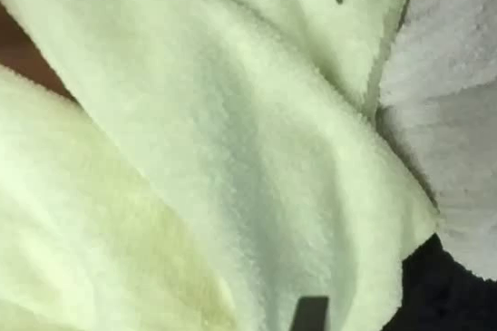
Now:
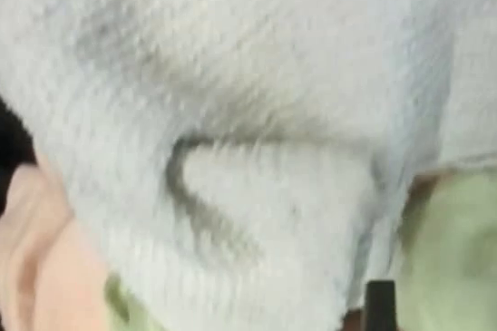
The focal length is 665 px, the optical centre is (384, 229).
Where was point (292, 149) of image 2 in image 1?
out of view
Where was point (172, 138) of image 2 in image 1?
out of view
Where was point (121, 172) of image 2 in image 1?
out of view
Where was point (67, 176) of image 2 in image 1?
out of view
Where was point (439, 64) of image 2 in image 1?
out of view
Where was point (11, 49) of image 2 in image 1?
out of view
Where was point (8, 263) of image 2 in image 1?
out of view
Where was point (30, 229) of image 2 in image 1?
out of view
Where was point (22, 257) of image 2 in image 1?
out of view
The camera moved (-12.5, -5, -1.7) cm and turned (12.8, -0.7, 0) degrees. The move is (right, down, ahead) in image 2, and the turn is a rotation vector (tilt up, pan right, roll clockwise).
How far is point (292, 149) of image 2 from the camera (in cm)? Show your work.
Same point in image 1: out of view, so can't triangulate
Estimated depth ~ 18.0 cm
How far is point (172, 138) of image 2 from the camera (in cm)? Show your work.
Same point in image 1: out of view, so can't triangulate
Estimated depth ~ 18.4 cm
